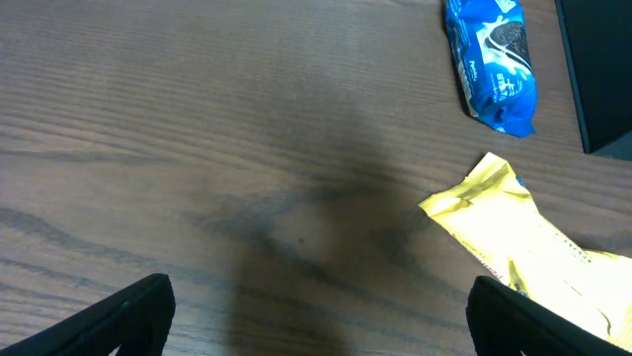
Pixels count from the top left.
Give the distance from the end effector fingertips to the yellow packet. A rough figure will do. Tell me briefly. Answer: 152 millimetres away.
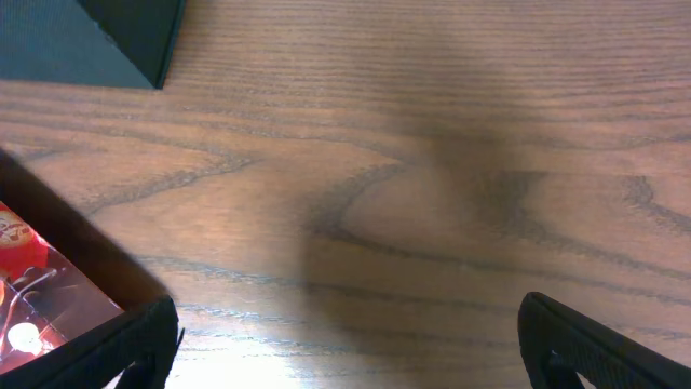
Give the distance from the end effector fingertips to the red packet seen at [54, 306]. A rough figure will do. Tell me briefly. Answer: 122 millimetres away.
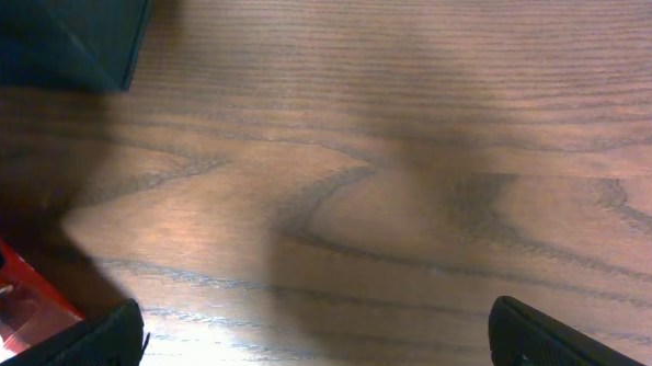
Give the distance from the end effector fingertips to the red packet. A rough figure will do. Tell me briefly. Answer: 120 millimetres away.
